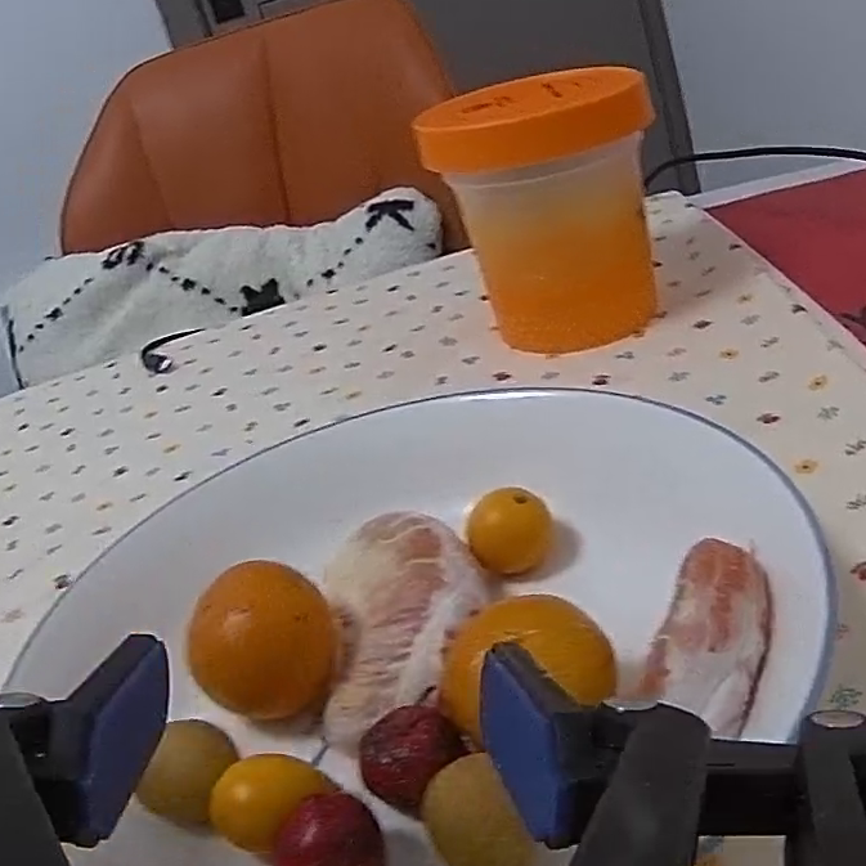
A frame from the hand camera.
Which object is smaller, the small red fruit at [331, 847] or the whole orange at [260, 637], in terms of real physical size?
the small red fruit
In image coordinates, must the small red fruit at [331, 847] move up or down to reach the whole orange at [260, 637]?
up
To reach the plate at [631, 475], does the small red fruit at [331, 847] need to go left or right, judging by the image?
right
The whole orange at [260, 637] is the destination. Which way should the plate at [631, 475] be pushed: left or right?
left
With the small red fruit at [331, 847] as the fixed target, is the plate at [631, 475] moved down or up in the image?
down
